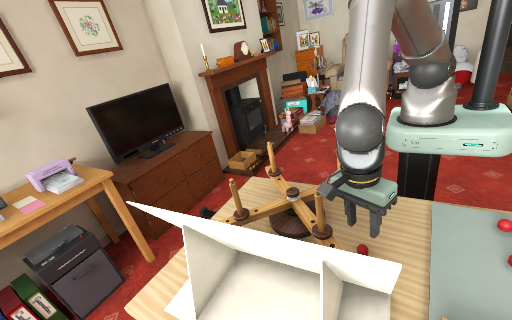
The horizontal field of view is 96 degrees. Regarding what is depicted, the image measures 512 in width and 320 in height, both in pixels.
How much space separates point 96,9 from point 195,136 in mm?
1240

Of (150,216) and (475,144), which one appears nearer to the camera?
(475,144)

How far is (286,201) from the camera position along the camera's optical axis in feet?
2.079

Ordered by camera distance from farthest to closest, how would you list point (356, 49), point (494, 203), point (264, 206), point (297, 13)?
point (297, 13), point (494, 203), point (264, 206), point (356, 49)

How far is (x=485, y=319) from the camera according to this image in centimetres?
36.9

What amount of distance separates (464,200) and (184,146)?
7.234 ft

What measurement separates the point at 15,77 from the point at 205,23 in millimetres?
1587

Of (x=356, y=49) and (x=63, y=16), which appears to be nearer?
(x=356, y=49)

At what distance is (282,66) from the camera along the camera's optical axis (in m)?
4.482

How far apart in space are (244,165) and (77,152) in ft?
4.894

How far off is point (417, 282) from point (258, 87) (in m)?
3.068

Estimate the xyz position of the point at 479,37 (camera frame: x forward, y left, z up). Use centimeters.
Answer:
(375.0, -360.3, 197.5)

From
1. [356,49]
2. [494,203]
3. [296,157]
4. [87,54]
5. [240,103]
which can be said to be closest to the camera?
[356,49]

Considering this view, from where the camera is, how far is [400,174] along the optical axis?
1045 millimetres

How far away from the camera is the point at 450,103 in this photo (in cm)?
69.4

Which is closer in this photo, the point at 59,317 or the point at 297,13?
the point at 59,317

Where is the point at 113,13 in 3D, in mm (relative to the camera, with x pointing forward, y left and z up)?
(1928, 1181, 1214)

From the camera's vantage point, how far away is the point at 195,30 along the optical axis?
7.374ft

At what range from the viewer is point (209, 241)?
1.609 ft

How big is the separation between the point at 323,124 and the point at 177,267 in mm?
3171

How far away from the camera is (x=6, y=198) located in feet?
4.538

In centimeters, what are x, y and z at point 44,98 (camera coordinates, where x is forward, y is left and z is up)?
(160.5, 145.9, 42.4)

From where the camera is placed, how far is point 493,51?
26.97 inches
